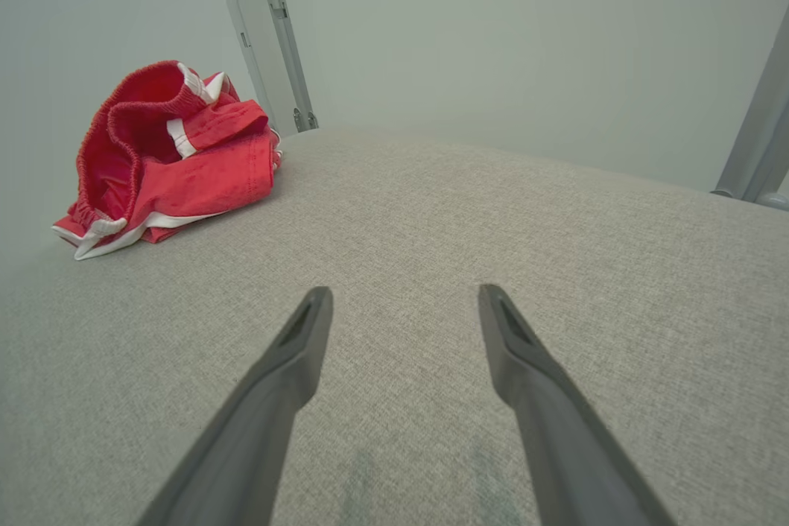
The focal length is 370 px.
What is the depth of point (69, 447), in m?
0.19
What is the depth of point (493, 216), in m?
0.27
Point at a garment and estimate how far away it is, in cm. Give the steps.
Pixel: (178, 157)
Endpoints: (79, 183), (261, 109)
Apparent span = sqrt((261 - 79)**2 + (183 - 109)**2) = 196 px
Real span ~ 16.7 cm
Distance from the camera = focal length * real span / apparent span = 370 * 16.7 / 196 = 31.5 cm
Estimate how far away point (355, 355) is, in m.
0.19
